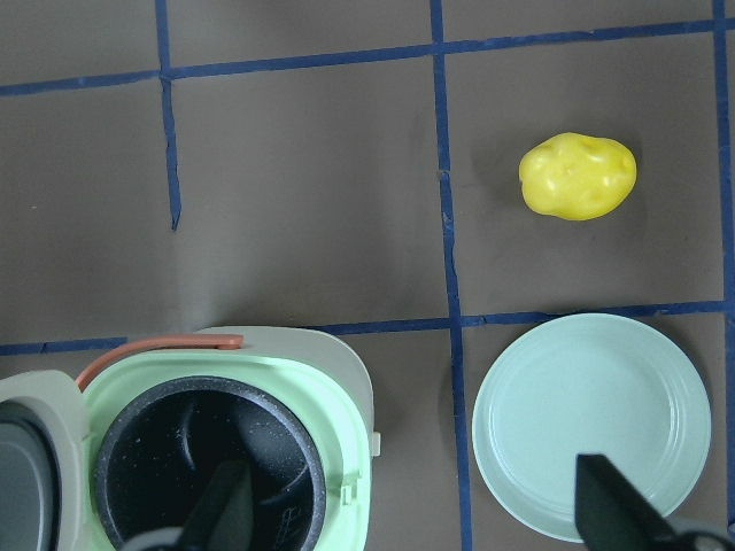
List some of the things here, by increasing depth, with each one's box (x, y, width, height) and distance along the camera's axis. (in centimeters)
yellow potato: [519, 133, 117, 87], 41.5 cm
white plate: [472, 313, 239, 229], 46.6 cm

